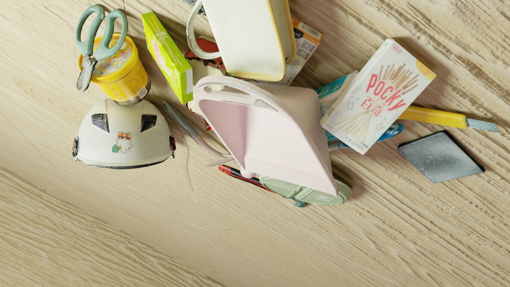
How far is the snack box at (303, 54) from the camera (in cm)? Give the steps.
Edges: (306, 24), (270, 84)
Actual size parallel to the image plane ≈ 11.7 cm
Size in pixels = √((306 − 270)² + (84 − 24)²) = 70 px
Focal length ≈ 370 px
Depth = focal length × actual size ÷ size in pixels = 370 × 11.7 ÷ 70 = 61.8 cm
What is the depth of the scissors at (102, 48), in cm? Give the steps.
Edges: (118, 9), (78, 90)
Actual size parallel to the image plane ≈ 16.9 cm
Size in pixels = √((118 − 78)² + (90 − 9)²) = 90 px
Depth = focal length × actual size ÷ size in pixels = 370 × 16.9 ÷ 90 = 69.5 cm
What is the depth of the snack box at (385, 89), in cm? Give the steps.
Edges: (412, 54), (341, 140)
Actual size parallel to the image plane ≈ 16.6 cm
Size in pixels = √((412 − 341)² + (140 − 54)²) = 112 px
Depth = focal length × actual size ÷ size in pixels = 370 × 16.6 ÷ 112 = 54.8 cm
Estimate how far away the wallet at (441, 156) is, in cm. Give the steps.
Edges: (397, 148), (484, 170)
Actual size parallel to the image plane ≈ 16.3 cm
Size in pixels = √((484 − 397)² + (170 − 148)²) = 90 px
Depth = focal length × actual size ÷ size in pixels = 370 × 16.3 ÷ 90 = 67.0 cm
